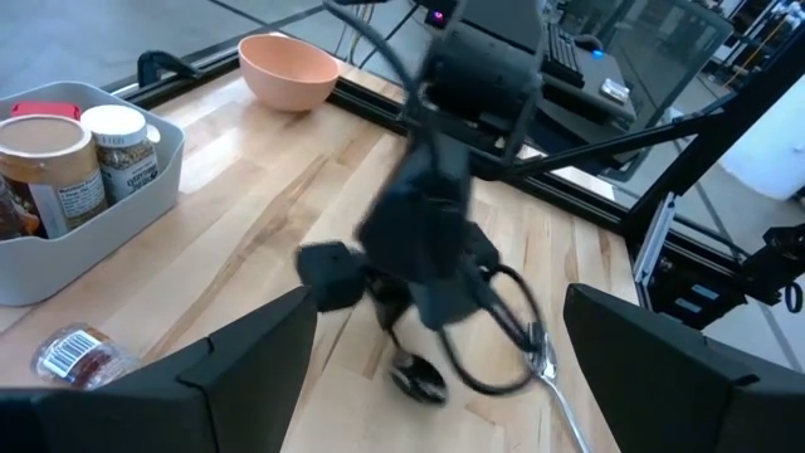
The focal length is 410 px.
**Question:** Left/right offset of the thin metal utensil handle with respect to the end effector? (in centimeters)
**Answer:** right: 13.8

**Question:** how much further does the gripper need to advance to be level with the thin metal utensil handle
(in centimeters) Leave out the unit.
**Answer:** 24.7

